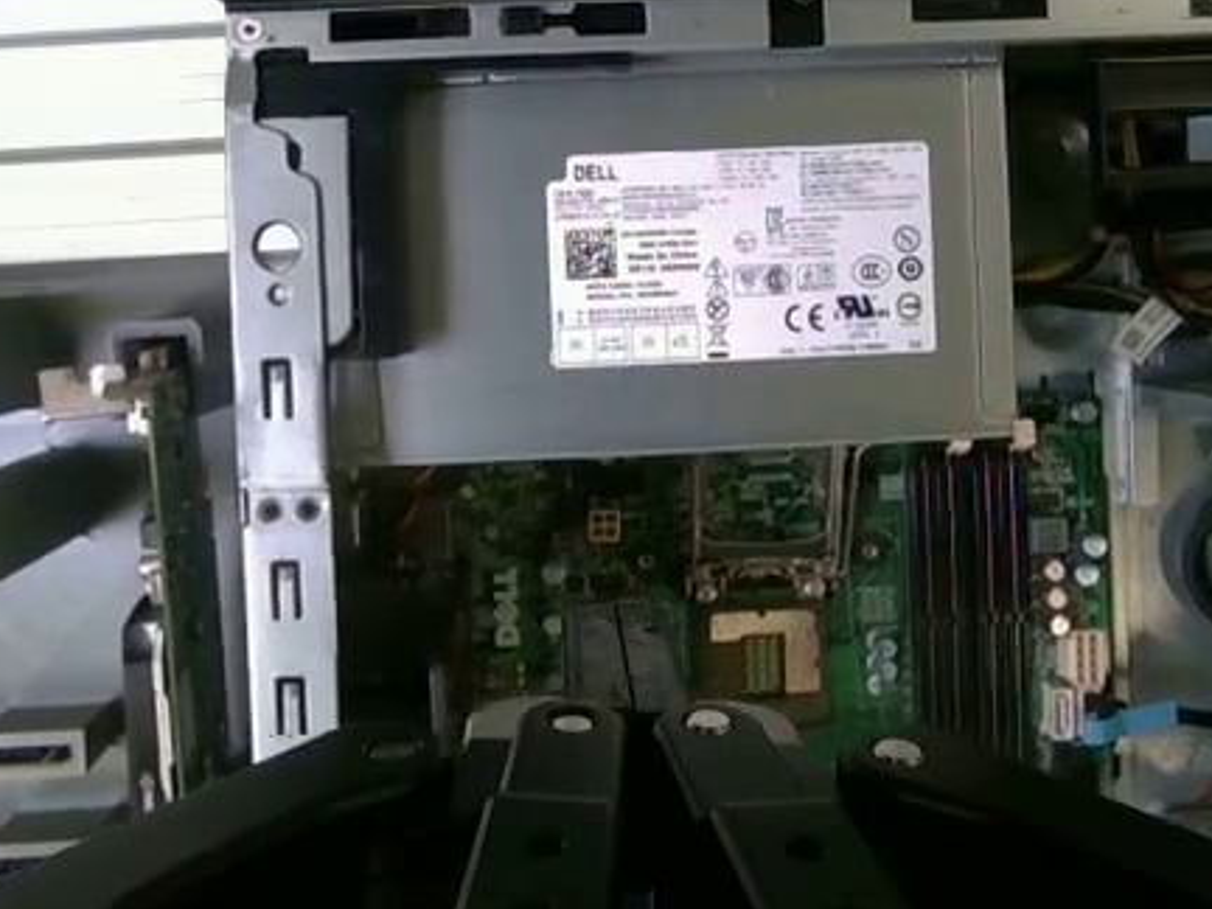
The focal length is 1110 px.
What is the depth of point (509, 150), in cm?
22.3
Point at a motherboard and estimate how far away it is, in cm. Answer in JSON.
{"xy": [565, 584], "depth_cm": 36.6}
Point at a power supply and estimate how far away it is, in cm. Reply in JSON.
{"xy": [683, 273], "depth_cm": 22.4}
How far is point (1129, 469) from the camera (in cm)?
37.5
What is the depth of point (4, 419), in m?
0.370
